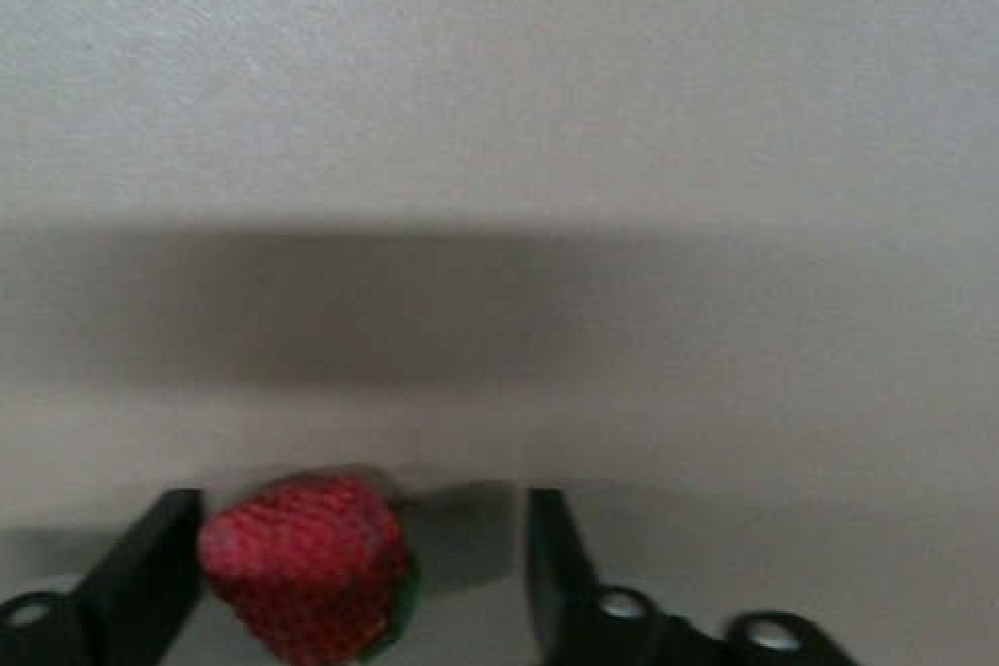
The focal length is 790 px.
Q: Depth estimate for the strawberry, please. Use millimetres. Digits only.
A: 129
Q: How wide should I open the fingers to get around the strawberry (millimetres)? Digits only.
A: 31
